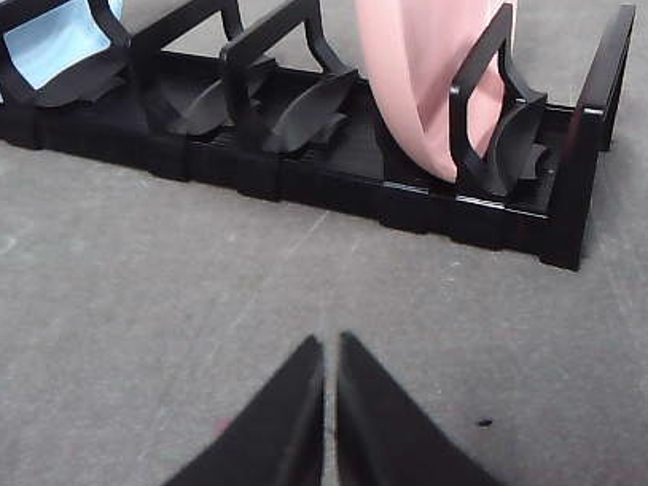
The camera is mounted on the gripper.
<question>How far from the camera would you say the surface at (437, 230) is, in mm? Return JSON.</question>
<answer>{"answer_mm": 340}</answer>
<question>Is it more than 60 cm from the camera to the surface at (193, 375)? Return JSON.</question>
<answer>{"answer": false}</answer>
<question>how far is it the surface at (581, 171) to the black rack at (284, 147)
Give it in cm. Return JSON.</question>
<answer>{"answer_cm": 15.1}</answer>
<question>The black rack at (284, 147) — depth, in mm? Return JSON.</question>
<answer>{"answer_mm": 372}</answer>
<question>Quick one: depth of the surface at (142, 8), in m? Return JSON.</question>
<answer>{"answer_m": 0.621}</answer>
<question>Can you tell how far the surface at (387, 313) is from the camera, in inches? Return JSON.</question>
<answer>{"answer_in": 12.0}</answer>
